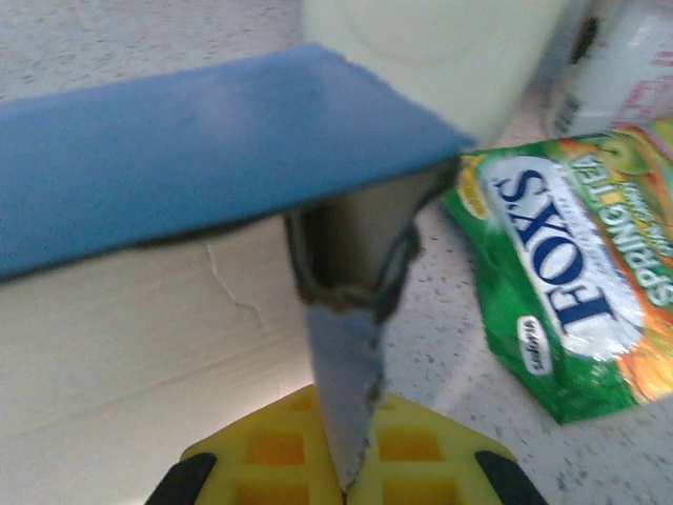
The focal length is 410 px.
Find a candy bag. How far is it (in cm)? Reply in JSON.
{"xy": [573, 284], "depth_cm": 16.2}
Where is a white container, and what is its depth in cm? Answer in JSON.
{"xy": [615, 63], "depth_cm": 18.4}
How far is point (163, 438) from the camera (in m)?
0.15
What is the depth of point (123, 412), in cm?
15.1
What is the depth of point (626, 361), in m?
0.15
